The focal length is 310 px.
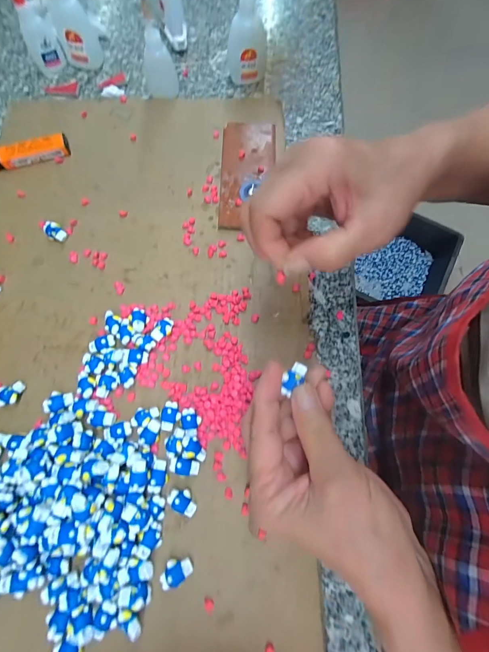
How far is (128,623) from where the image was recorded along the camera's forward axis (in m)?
0.20

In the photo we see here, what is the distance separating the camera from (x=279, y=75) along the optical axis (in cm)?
38.9

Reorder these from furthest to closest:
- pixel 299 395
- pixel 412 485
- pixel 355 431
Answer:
pixel 355 431
pixel 412 485
pixel 299 395

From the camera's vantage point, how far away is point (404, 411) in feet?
0.81

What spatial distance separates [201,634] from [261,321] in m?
0.23

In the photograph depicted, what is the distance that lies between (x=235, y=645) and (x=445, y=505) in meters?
0.17

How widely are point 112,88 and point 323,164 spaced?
34.0 centimetres

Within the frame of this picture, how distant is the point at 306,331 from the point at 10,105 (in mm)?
431

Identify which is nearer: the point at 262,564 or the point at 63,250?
the point at 262,564

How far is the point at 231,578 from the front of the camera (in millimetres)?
221

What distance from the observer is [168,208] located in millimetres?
321

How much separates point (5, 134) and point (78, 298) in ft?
0.79

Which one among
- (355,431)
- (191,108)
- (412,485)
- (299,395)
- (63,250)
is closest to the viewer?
(299,395)

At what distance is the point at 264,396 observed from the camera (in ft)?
0.62

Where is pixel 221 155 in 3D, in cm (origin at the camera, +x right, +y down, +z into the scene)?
(-2.5, -18.6, 34.1)

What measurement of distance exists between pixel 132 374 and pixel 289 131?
1.047ft

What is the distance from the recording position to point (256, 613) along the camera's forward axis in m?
0.21

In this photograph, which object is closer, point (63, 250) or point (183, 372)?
point (183, 372)

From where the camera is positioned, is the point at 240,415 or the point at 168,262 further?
the point at 168,262

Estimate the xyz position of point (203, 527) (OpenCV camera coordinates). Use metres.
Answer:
(-0.030, 0.150, 0.231)

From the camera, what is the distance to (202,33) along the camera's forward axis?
412 mm

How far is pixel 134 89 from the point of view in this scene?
378 mm

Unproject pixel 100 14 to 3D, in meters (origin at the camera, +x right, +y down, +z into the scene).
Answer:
(-0.196, -0.424, 0.426)
